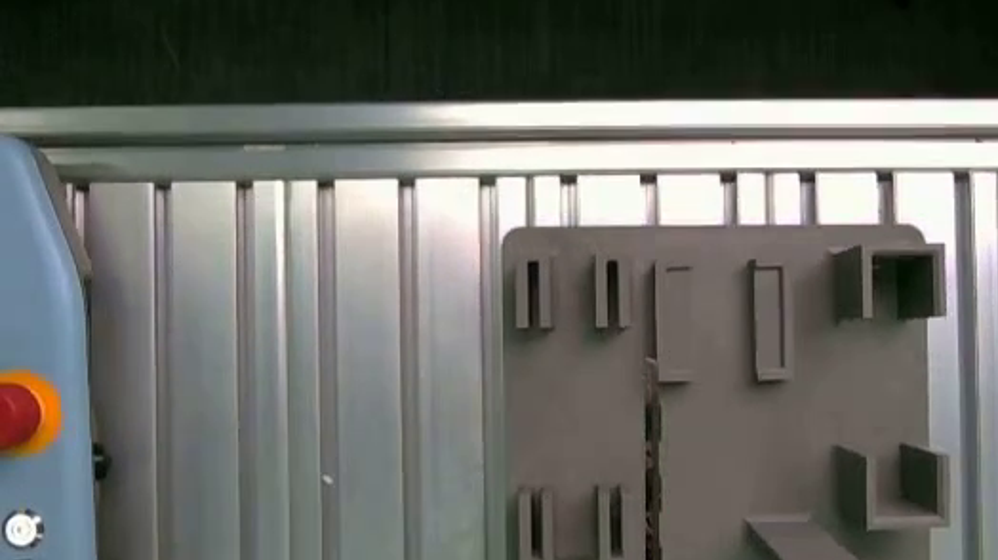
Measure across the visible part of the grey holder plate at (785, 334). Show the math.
Actual size ≈ 19.9 cm
Opposite edges: (508, 463), (943, 458)
Size in the image = sqrt((943 - 508)^2 + (463 - 458)^2) = 435 px
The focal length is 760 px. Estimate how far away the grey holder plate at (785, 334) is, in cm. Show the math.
Depth = focal length * actual size / size in the image = 760 * 19.9 / 435 = 34.8 cm
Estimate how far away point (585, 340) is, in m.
0.364
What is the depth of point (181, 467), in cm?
36.3
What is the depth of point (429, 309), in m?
0.368
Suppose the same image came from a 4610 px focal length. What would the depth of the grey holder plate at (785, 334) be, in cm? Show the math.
Depth = focal length * actual size / size in the image = 4610 * 19.9 / 435 = 210.9 cm
